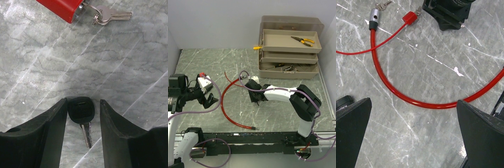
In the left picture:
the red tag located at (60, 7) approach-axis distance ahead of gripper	2.4 centimeters
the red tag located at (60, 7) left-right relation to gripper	left
